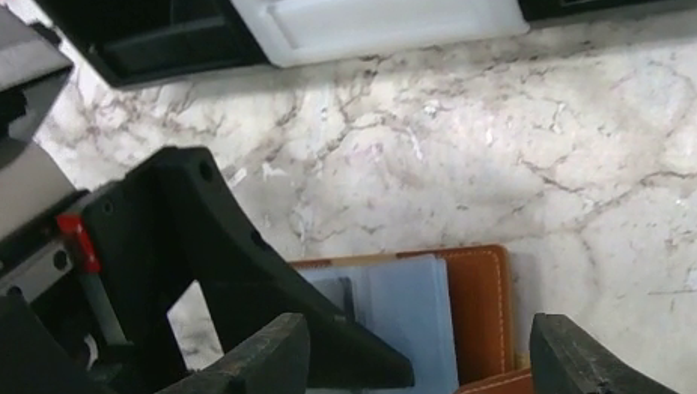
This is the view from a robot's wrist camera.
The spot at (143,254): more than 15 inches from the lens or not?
No.
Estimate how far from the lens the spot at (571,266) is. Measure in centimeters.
23.9 centimeters.
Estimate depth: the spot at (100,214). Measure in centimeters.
21.4 centimeters.
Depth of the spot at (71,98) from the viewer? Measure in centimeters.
46.4 centimeters.
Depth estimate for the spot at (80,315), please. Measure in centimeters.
22.0 centimeters.
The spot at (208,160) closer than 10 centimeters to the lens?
No.
